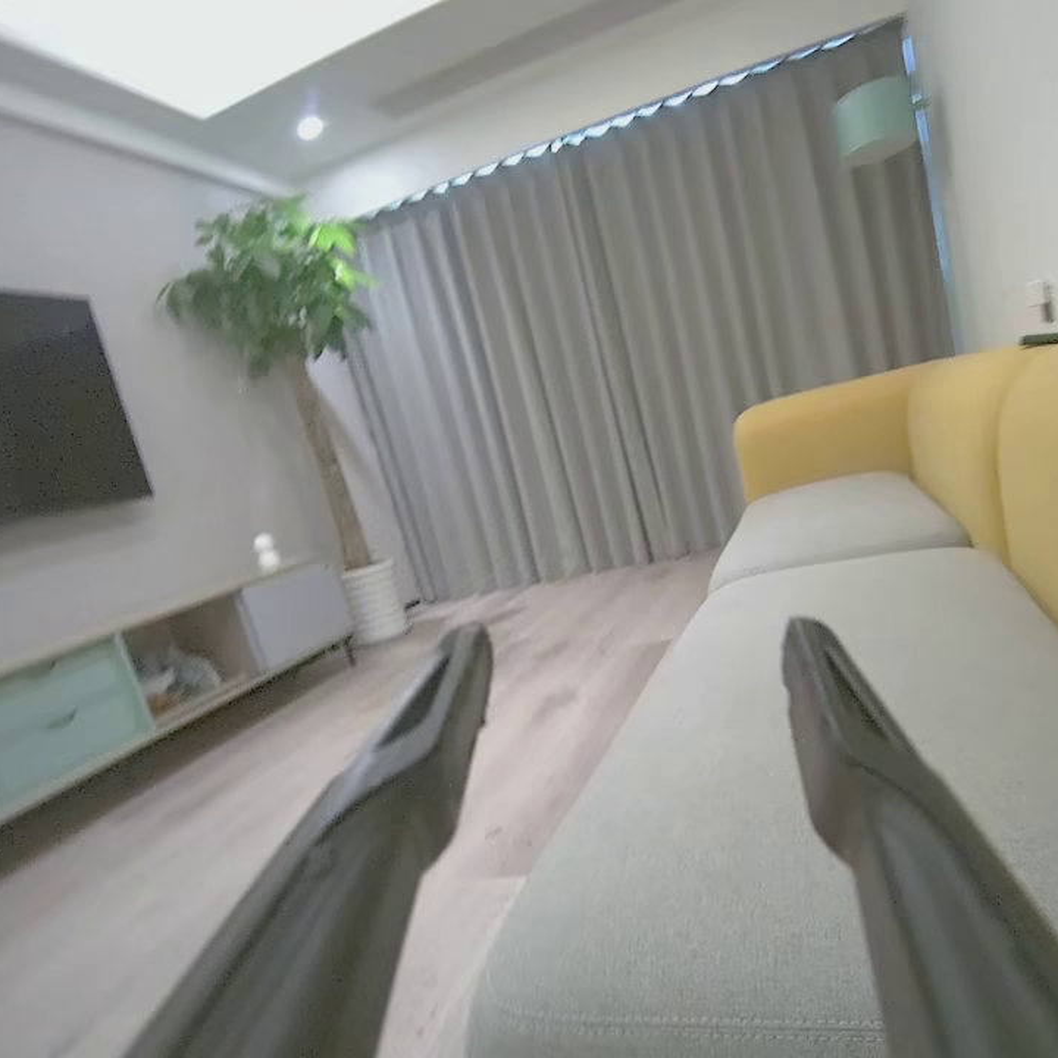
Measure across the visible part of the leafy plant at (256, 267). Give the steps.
Physical size ≈ 74.9 cm
Edge pixels: (198, 224), (347, 334)
Size in the image = √((347 − 198)² + (334 − 224)²) = 185 px
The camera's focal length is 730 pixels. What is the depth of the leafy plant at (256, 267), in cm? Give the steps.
Distance from the camera = focal length × physical size / size in the image = 730 × 74.9 / 185 = 295.6 cm
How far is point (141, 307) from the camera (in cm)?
272.6
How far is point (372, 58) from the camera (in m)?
2.819
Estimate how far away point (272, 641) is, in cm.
262.4
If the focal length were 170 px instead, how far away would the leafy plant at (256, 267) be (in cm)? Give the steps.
Distance from the camera = focal length × physical size / size in the image = 170 × 74.9 / 185 = 68.8 cm
